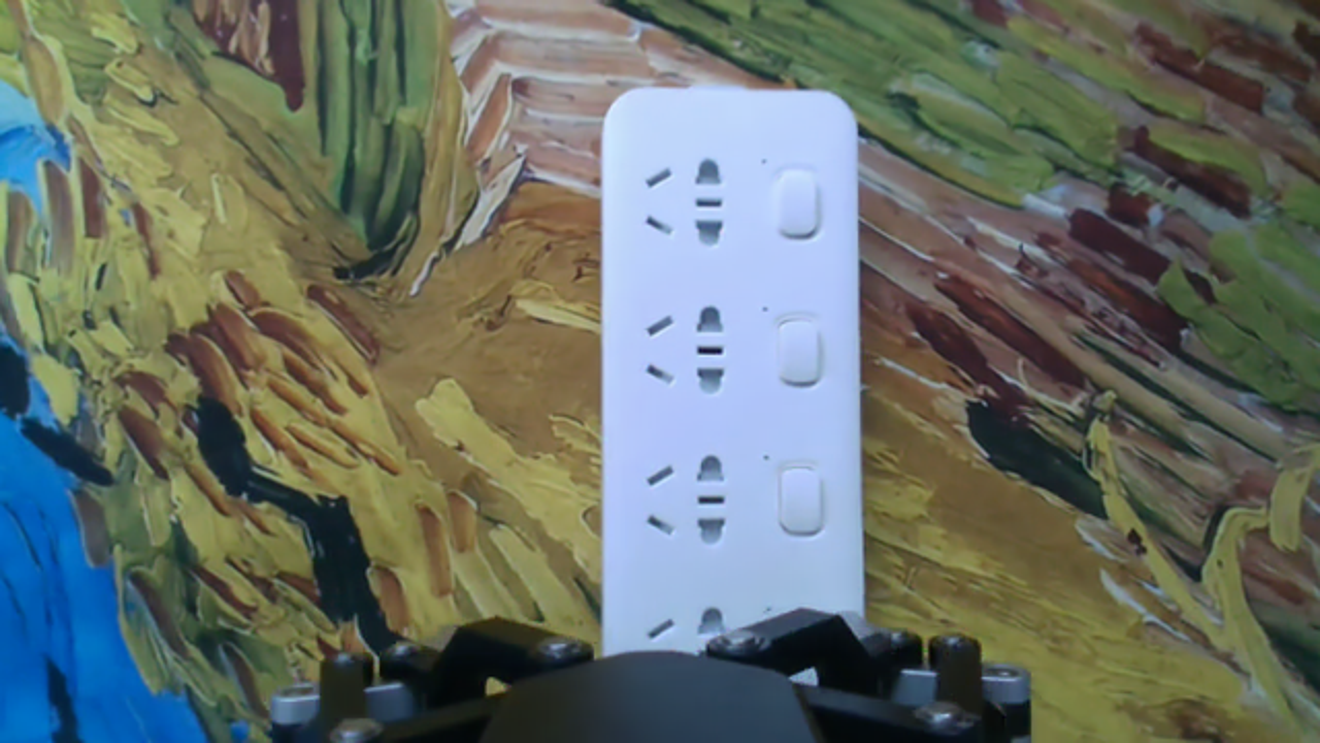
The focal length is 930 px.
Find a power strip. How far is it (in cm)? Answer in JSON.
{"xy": [731, 333], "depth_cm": 26.1}
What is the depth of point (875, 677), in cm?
14.7
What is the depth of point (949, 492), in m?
0.29
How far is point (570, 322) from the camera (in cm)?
28.4
